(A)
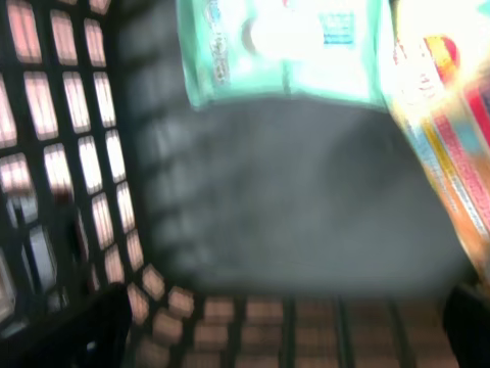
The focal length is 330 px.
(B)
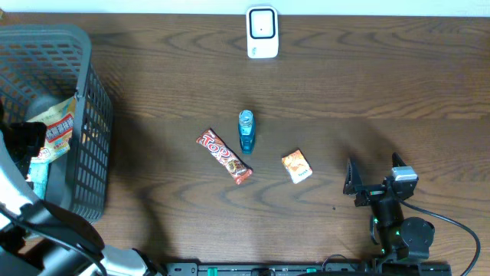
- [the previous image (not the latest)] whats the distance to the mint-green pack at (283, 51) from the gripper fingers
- 5.4 inches.
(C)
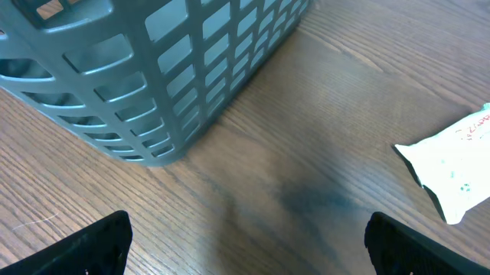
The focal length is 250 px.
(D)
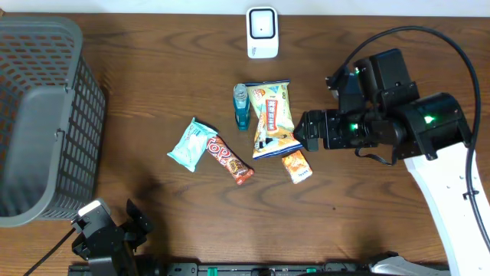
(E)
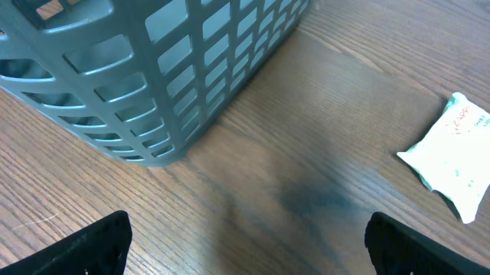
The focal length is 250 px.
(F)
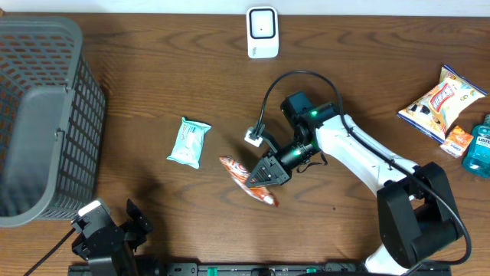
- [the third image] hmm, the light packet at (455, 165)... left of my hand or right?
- Right.
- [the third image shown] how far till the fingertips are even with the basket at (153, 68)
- 2.2 inches.
